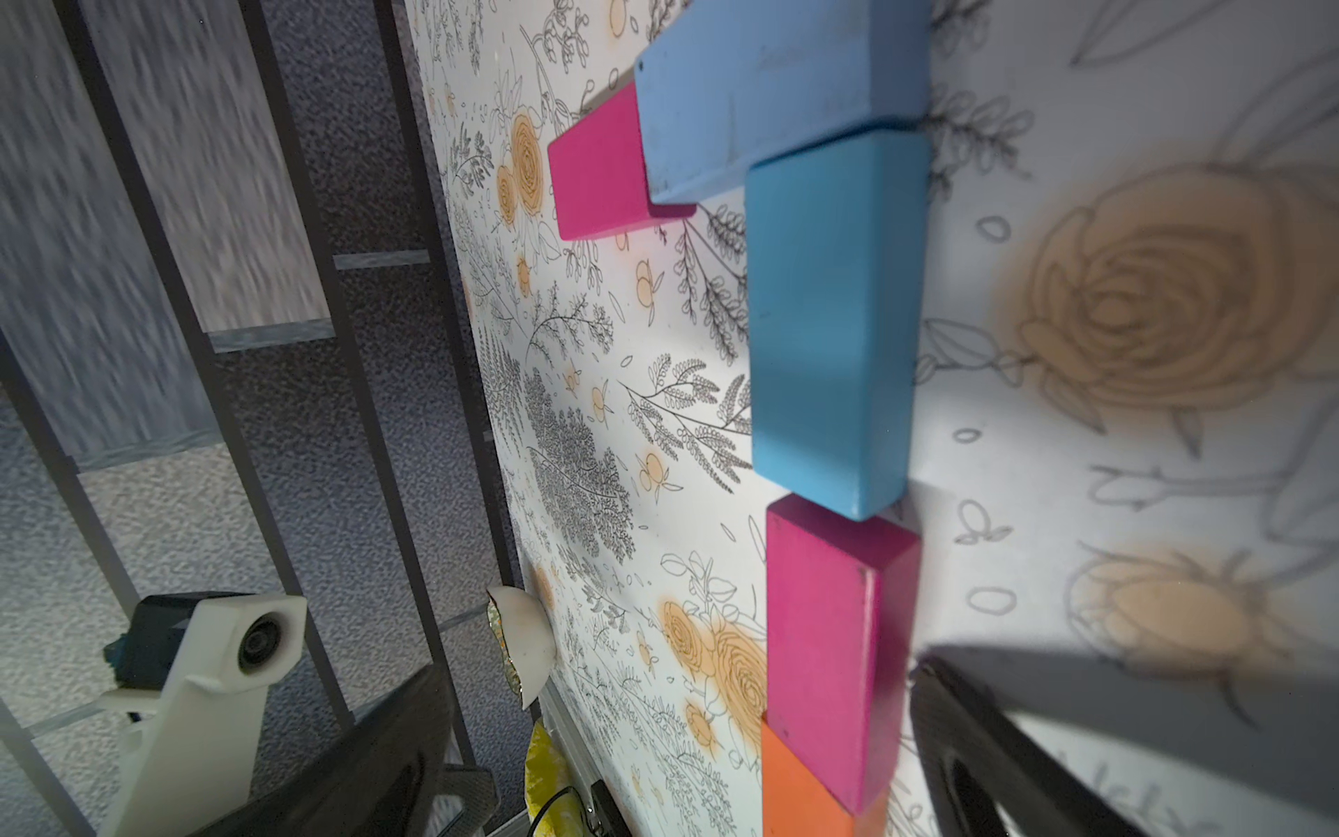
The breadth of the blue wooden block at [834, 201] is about 0.031 m.
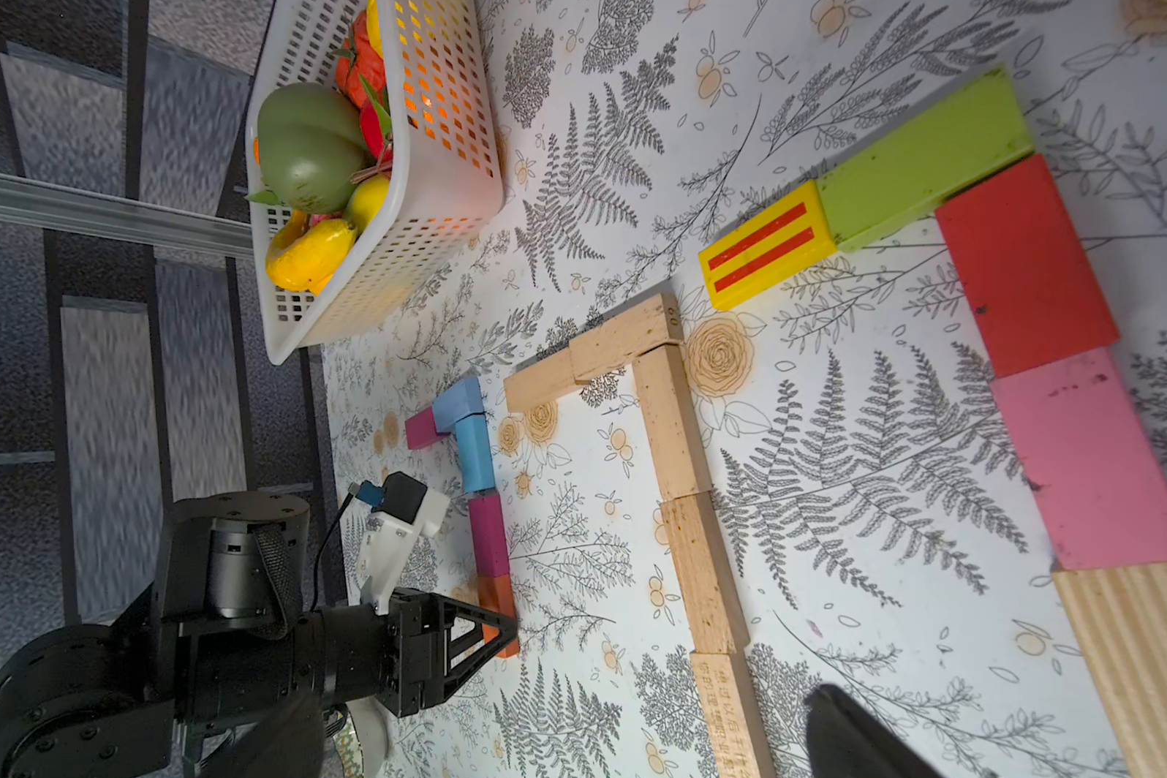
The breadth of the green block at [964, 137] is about 0.031 m.
